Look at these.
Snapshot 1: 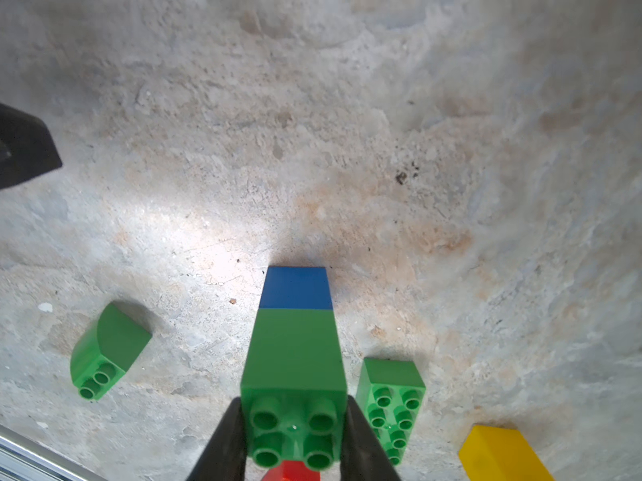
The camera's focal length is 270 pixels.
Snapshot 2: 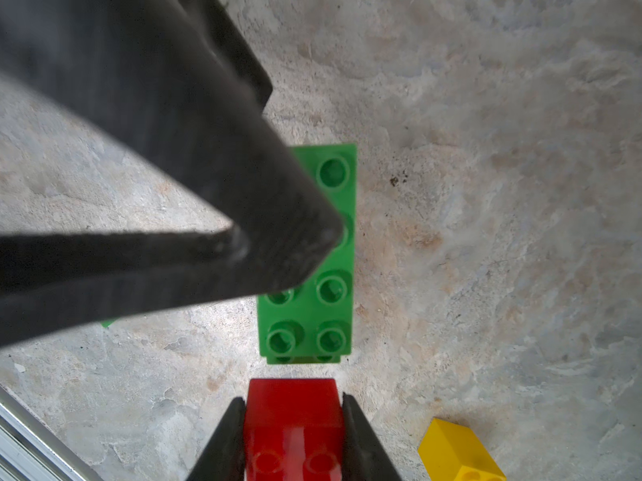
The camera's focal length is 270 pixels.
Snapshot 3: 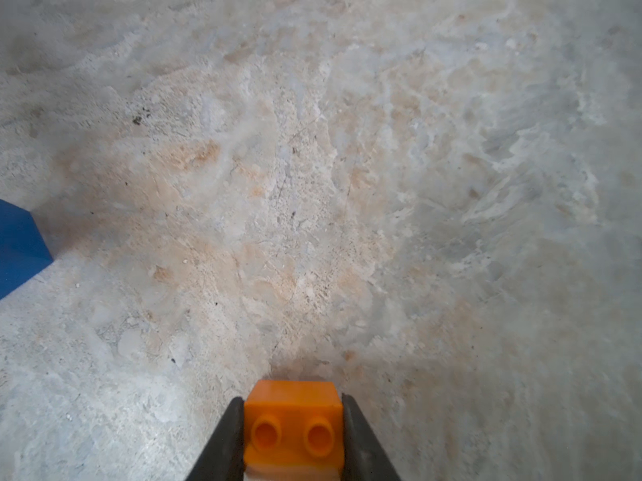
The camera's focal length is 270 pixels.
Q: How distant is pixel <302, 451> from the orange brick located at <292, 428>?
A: 6 mm
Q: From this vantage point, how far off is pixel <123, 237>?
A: 124 mm
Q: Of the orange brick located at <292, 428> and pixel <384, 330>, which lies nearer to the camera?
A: the orange brick located at <292, 428>
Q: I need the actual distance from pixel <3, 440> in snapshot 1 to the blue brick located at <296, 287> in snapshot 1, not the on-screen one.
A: 278 mm
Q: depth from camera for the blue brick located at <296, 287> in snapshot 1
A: 127 mm
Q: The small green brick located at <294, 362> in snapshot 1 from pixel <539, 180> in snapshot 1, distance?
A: 138 mm
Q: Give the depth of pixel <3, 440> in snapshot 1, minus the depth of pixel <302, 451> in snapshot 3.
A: 102 mm
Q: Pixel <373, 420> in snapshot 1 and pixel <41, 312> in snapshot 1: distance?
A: 214 mm
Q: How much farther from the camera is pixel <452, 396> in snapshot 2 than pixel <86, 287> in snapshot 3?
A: 102 mm
